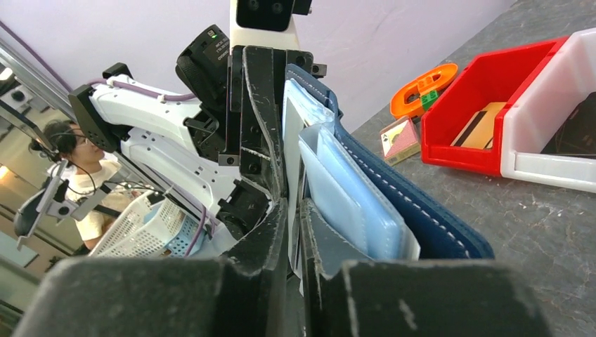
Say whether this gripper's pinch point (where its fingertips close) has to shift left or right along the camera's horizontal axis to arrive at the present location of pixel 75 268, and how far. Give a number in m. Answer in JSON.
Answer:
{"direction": "left", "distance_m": 0.023}

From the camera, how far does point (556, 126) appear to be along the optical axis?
34.5 cm

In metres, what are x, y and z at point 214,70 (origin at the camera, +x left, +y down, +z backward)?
(0.079, -0.095, -0.291)

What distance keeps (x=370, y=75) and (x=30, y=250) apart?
599.3 cm

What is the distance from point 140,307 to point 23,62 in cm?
91.4

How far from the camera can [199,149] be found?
376 millimetres

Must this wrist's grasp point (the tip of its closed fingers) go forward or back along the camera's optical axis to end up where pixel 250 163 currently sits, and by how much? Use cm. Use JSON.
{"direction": "forward", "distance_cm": 8.2}

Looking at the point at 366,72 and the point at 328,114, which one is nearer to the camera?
the point at 328,114

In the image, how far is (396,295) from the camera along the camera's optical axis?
0.104 ft

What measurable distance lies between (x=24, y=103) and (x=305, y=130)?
86.0cm

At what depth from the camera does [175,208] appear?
0.92m

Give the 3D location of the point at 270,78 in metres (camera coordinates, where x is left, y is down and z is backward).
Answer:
(0.018, -0.063, -0.213)

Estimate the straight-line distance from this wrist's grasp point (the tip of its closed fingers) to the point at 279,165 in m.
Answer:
0.04

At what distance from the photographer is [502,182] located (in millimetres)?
362

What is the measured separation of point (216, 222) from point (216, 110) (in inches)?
24.45

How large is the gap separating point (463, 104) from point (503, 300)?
1.598 ft

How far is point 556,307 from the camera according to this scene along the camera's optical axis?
24.6 cm

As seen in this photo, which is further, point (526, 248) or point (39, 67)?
point (39, 67)

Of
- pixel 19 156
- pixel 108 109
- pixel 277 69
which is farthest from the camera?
pixel 19 156

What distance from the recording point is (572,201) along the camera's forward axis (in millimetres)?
295

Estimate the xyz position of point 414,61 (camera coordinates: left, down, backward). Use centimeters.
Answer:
(-29.9, -27.5, -76.8)

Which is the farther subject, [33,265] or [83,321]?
[33,265]

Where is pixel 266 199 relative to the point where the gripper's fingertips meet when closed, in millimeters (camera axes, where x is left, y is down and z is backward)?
(52, 37, -395)

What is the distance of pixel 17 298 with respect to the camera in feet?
14.10

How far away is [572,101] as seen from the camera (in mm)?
348

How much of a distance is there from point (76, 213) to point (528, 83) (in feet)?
3.28

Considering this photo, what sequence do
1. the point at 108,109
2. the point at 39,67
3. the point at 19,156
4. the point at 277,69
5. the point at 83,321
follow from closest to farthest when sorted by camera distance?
1. the point at 83,321
2. the point at 277,69
3. the point at 108,109
4. the point at 39,67
5. the point at 19,156
